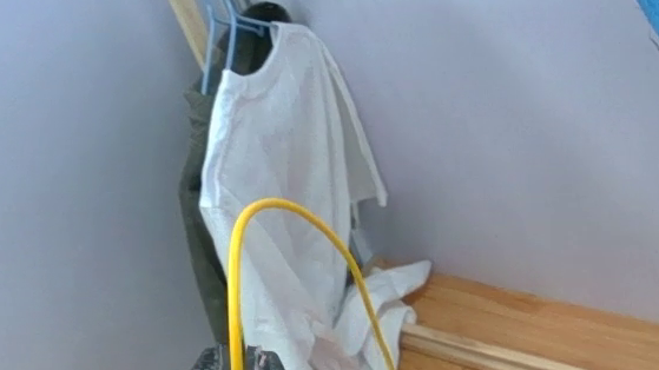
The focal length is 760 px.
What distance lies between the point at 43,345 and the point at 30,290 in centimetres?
7.3

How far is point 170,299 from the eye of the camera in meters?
1.003

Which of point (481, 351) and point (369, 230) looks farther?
point (369, 230)

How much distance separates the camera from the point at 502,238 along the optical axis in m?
1.008

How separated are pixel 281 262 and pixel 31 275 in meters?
0.322

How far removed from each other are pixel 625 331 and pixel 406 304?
291 mm

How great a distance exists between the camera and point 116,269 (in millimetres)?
936

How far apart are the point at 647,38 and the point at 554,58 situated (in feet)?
0.300

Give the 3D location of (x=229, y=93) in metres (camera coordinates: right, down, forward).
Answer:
(-0.098, -0.086, 0.739)

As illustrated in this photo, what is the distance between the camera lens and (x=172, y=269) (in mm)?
1002

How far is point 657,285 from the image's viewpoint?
899 mm

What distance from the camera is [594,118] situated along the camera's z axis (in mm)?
821

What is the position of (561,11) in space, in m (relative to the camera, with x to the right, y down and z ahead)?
(0.215, -0.161, 0.774)

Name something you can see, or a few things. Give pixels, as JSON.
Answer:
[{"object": "single yellow cable", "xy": [235, 278]}]

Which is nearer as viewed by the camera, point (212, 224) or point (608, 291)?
point (212, 224)

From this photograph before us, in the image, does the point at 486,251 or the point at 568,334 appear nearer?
the point at 568,334

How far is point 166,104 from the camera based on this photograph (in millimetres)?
967

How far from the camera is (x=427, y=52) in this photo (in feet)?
2.962
